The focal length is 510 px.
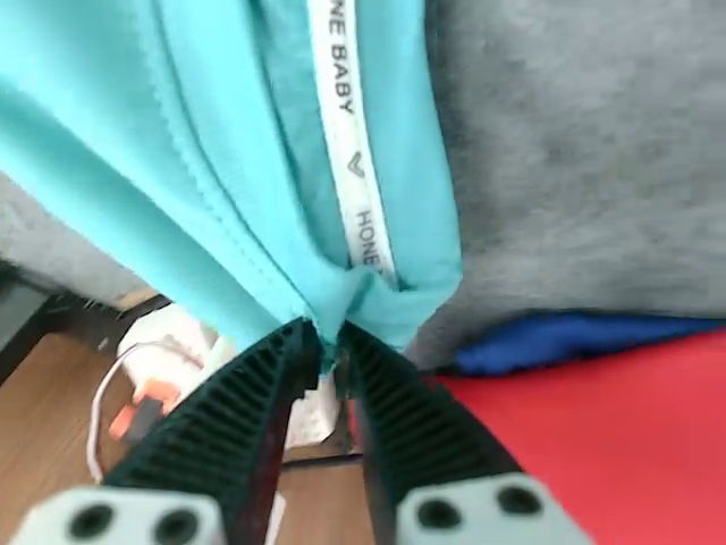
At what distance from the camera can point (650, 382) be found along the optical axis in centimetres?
16.2

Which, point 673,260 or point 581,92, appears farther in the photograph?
point 673,260

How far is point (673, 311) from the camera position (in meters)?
0.171

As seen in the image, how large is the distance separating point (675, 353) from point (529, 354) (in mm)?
43

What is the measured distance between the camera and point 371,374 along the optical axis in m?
0.113

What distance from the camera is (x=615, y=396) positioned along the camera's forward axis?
16.6 cm

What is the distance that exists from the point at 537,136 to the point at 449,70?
0.030m

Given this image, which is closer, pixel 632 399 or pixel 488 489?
pixel 488 489

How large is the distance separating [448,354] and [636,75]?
124 millimetres

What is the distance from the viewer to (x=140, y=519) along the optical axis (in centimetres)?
7.2

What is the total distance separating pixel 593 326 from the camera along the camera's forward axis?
17.4 cm

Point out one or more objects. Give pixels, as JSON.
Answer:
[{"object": "teal shirt", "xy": [227, 172]}]

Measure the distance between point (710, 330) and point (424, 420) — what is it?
0.120 metres

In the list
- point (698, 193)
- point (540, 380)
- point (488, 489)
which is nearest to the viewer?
point (488, 489)

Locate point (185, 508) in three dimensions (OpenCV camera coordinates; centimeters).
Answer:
(-2.4, 3.5, 7.4)

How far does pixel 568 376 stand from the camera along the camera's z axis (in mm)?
176

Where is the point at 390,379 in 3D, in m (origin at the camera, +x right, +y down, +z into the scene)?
(0.007, 0.024, 0.110)

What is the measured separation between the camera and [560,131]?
0.449ft
